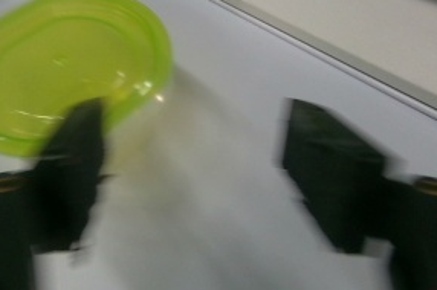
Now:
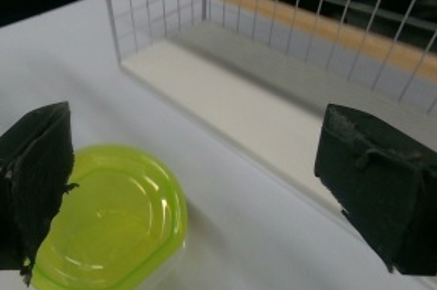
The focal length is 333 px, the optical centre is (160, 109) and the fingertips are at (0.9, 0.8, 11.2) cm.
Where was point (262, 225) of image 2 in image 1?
[273, 89]
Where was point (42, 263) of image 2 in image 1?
out of view
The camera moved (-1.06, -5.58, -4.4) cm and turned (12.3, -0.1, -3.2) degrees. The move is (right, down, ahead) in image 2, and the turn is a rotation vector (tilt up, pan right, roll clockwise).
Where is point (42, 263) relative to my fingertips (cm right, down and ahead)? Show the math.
In image 1: out of view, so can't triangulate
Depth by eye ~ 18.2 cm
Right of the camera = (x - centre x) * depth / focal length = (42 - 160) * 18.2 / 333 = -6.4 cm
Down from the camera = (y - centre y) * depth / focal length = (263 - 109) * 18.2 / 333 = 8.4 cm
Offset = (right, down, depth) - fingertips = (-6.4, 8.4, 18.2) - (0.9, 0.8, 11.2) = (-7.3, 7.6, 7.0) cm
If I closed now, would that point be between the fingertips? no
